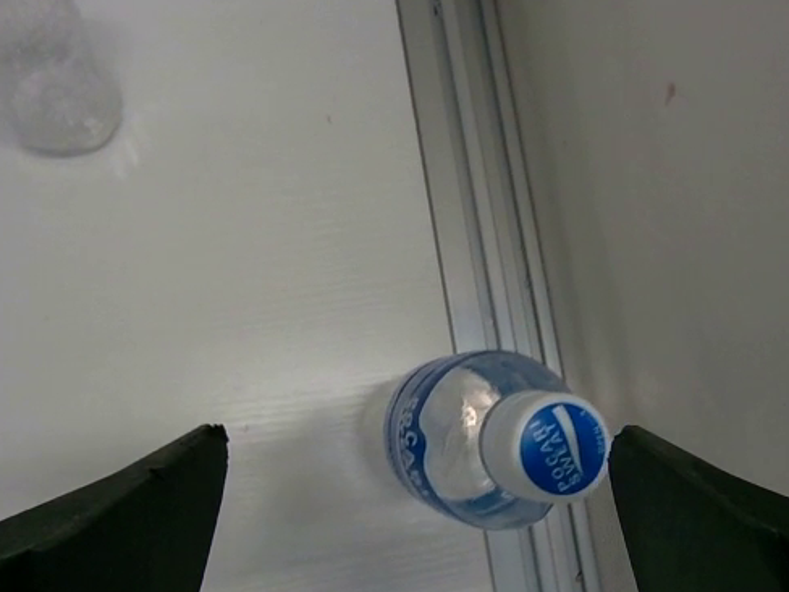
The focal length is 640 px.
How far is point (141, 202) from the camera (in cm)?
36.2
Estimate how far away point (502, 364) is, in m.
0.212
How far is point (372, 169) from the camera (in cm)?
38.8
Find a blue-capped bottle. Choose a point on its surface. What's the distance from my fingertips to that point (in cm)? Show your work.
Where the fingertips would meet: at (416, 441), depth ≈ 14.9 cm
Blue-capped bottle: at (490, 442), depth ≈ 17.5 cm
Forward = object depth − fingertip depth = 17.5 − 14.9 = 2.6 cm
Right of the fingertips ≈ 2.0 cm
Down from the fingertips ≈ 0.4 cm
Total distance = √(forward² + right² + down²) = √(2.6² + 2.0² + 0.4²) = 3.3 cm
